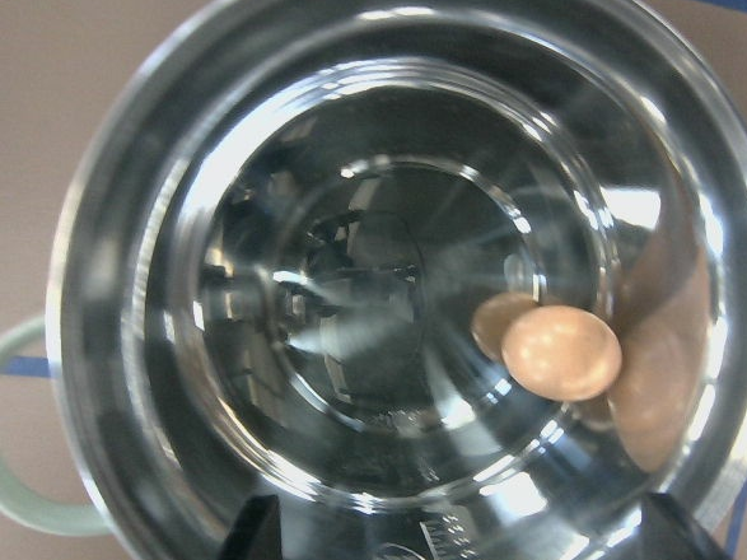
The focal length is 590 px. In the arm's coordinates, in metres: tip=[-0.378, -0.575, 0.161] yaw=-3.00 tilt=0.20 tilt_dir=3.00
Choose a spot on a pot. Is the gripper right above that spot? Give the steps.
Pot: at (326, 169)
Where the gripper would land: (384, 371)
Offset right in the image ≈ -0.025 m
Offset up in the image ≈ 0.096 m
Image right, in the arm's axes = (cos(yaw), sin(yaw)) = (cos(-3.00), sin(-3.00)) = (-0.990, -0.141)
Image up, in the arm's axes = (-sin(yaw), cos(yaw)) = (0.141, -0.990)
Move = offset right × image right + offset up × image up = -0.025 × (-0.990, -0.141) + 0.096 × (0.141, -0.990) = (0.038, -0.092) m
Goal = tip + move = (-0.378, -0.575) + (0.038, -0.092) = (-0.340, -0.667) m
Length of the move = √(0.038² + (-0.092)²) = 0.100 m
Lined up (within 0.02 m)? 0.100 ≥ 0.02, so no
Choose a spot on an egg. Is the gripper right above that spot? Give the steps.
Egg: at (561, 351)
Where the gripper would land: (384, 371)
Offset right in the image ≈ 0.068 m
Offset up in the image ≈ 0.020 m
Image right, in the arm's axes = (cos(yaw), sin(yaw)) = (cos(-3.00), sin(-3.00)) = (-0.990, -0.141)
Image up, in the arm's axes = (-sin(yaw), cos(yaw)) = (0.141, -0.990)
Move = offset right × image right + offset up × image up = 0.068 × (-0.990, -0.141) + 0.020 × (0.141, -0.990) = (-0.065, -0.029) m
Goal = tip + move = (-0.378, -0.575) + (-0.065, -0.029) = (-0.443, -0.604) m
Length of the move = √((-0.065)² + (-0.029)²) = 0.071 m
Lined up (within 0.02 m)? 0.071 ≥ 0.02, so no
